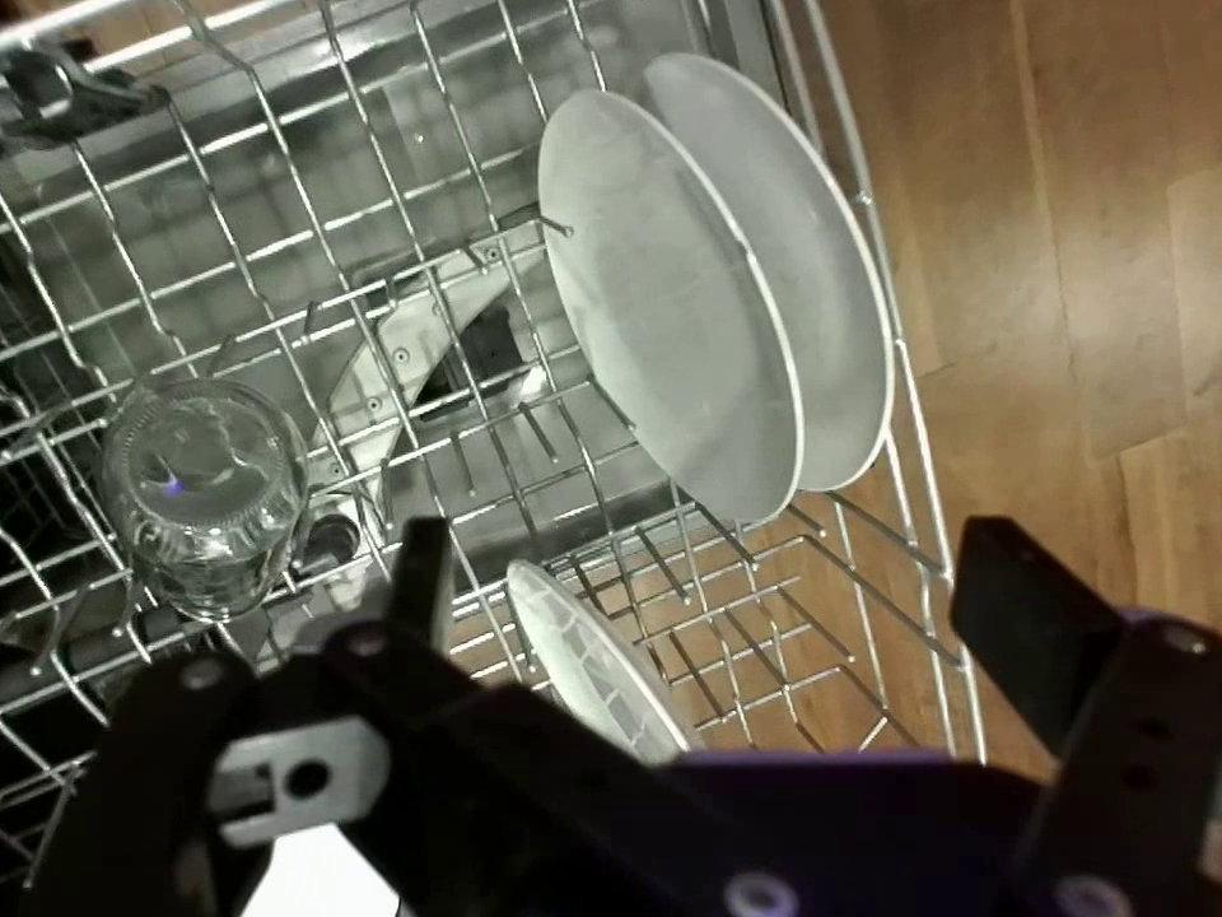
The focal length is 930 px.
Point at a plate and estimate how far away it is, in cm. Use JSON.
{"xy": [657, 271], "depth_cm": 40.0}
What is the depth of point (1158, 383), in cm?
122.7
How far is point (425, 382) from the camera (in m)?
0.529
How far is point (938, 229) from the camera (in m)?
1.128
